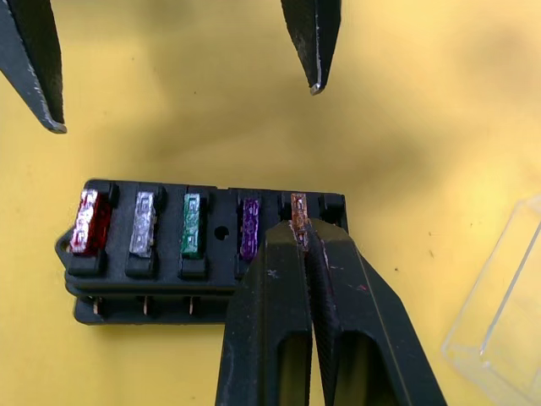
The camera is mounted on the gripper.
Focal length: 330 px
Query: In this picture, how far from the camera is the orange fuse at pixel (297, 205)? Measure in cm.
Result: Roughly 10.6cm
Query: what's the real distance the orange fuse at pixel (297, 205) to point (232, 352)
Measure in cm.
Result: Roughly 5.7cm
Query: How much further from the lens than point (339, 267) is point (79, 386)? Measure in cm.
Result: Roughly 4.5cm
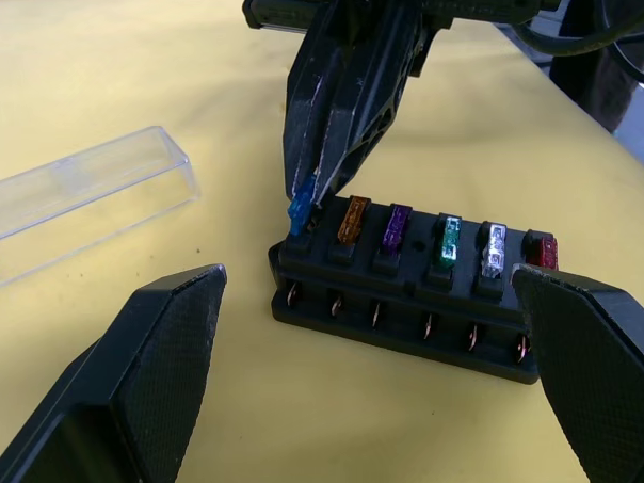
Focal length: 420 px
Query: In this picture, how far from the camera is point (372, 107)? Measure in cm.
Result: Roughly 13.0cm
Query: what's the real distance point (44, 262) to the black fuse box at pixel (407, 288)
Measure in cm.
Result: Roughly 14.6cm
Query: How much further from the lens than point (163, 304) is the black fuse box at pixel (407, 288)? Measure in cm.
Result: Roughly 6.6cm
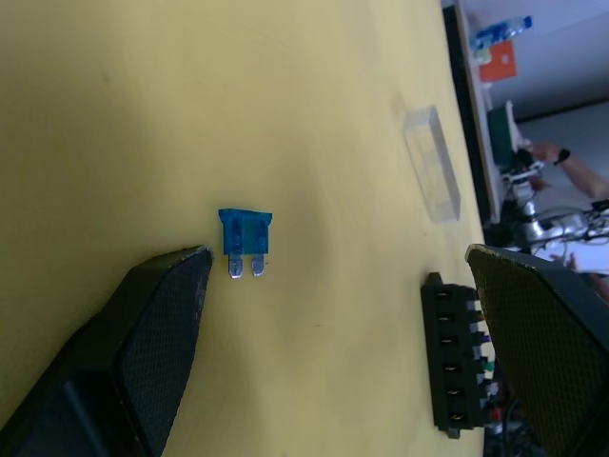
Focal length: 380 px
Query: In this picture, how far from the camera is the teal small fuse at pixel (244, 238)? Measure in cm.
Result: Roughly 10.5cm
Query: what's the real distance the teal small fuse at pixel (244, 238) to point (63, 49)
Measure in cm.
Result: Roughly 5.8cm
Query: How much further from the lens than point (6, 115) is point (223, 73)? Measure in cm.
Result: Roughly 4.8cm
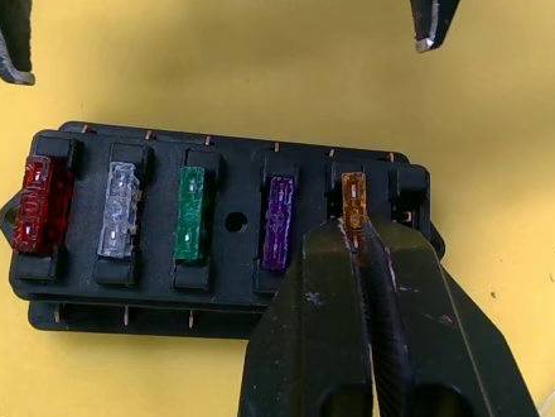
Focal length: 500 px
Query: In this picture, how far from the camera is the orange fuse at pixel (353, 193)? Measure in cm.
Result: Roughly 10.0cm
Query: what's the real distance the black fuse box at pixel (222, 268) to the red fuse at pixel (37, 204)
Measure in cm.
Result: Roughly 4.2cm
